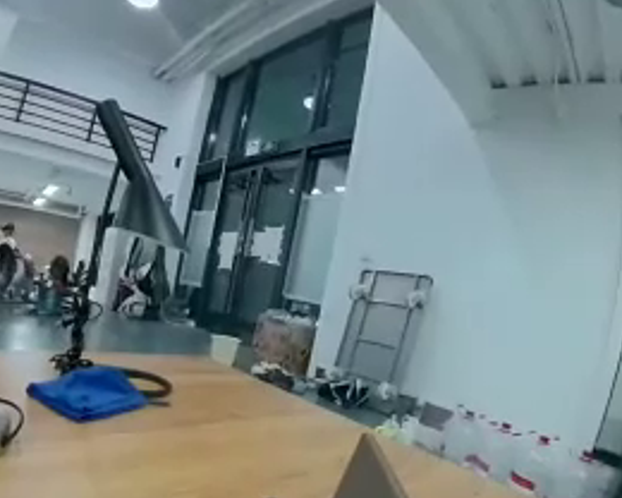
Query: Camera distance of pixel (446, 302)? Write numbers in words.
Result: Eight feet.
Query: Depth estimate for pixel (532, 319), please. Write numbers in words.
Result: Seven feet.
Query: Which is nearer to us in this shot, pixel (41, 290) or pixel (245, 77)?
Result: Pixel (41, 290).
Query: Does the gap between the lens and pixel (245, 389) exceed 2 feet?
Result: Yep.
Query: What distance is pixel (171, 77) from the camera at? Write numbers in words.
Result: Eighteen feet.
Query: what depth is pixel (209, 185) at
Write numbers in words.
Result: Seventeen feet.
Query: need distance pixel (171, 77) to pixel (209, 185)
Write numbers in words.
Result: Seven feet.
